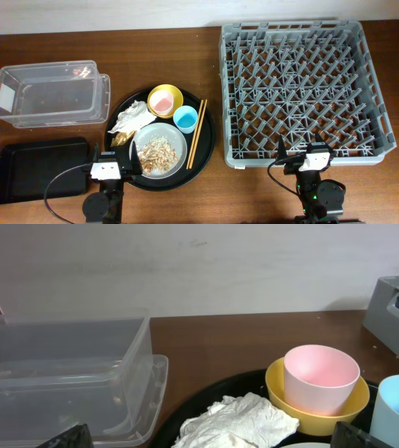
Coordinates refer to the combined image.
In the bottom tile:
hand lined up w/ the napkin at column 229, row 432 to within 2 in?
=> no
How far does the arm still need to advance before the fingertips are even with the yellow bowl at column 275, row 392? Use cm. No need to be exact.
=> 18
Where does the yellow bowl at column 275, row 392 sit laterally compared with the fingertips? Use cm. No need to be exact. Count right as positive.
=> 8
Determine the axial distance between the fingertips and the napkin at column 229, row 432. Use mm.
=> 117
